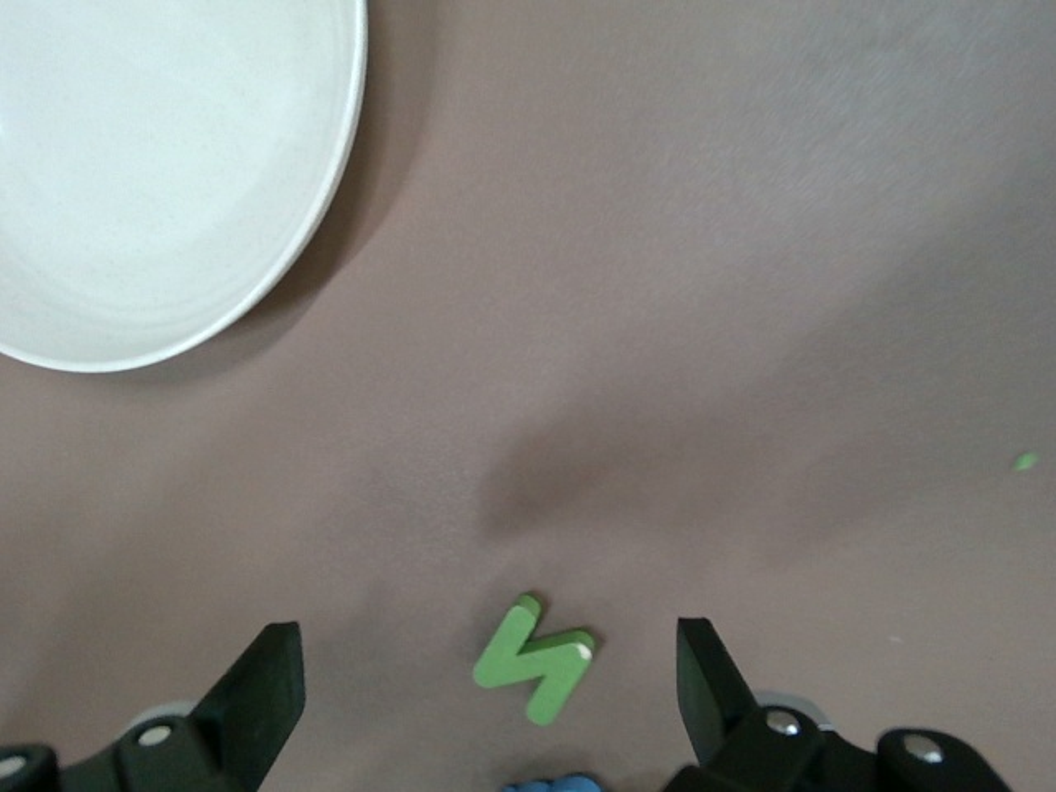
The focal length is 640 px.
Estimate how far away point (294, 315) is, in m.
0.214
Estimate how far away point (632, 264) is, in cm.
18.9
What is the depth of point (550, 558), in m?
0.204
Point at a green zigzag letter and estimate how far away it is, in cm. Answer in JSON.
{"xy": [537, 657], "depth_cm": 20.0}
